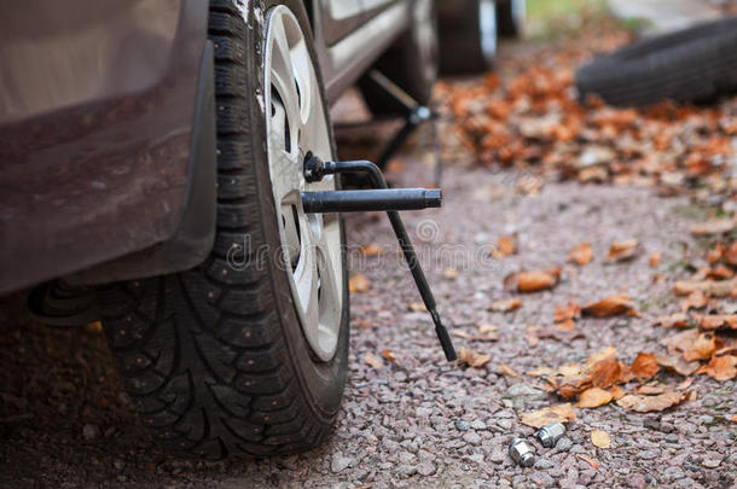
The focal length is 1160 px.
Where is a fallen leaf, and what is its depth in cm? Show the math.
Position in the image: (650, 402)
Edge pixels: (617, 403), (683, 399)
Span in pixels = sqrt((683 - 617)^2 + (403 - 399)^2) = 66 px
True span: about 6.9 cm
Depth = focal length * true span / span in pixels = 1160 * 6.9 / 66 = 121.3 cm
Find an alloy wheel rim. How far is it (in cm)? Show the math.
Position in the image: (288, 180)
Edge pixels: (280, 6), (324, 359)
Span in pixels = sqrt((324 - 280)^2 + (359 - 6)^2) = 356 px
True span: about 35.2 cm
Depth = focal length * true span / span in pixels = 1160 * 35.2 / 356 = 114.7 cm
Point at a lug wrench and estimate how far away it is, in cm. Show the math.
Position in the image: (398, 228)
Edge pixels: (313, 156), (456, 359)
Span in pixels = sqrt((456 - 313)^2 + (359 - 156)^2) = 248 px
True span: about 27.4 cm
Depth = focal length * true span / span in pixels = 1160 * 27.4 / 248 = 128.2 cm
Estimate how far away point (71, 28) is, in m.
0.888
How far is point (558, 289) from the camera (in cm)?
156.9
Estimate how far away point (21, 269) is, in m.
0.899
